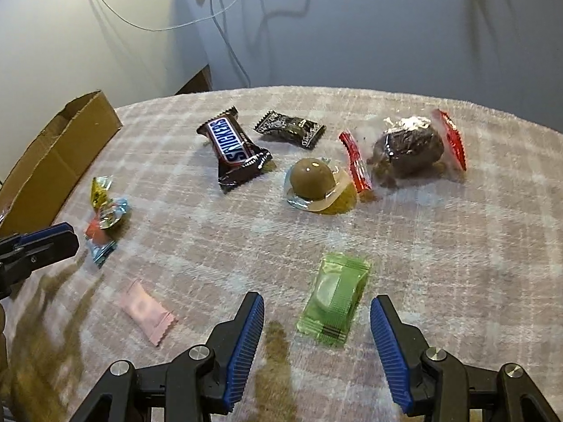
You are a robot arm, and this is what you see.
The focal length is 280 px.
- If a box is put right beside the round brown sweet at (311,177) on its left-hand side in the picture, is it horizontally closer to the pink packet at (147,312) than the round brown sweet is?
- yes
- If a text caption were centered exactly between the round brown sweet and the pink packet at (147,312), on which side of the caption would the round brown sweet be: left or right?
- right
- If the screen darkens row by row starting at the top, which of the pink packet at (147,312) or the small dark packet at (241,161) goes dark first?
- the small dark packet
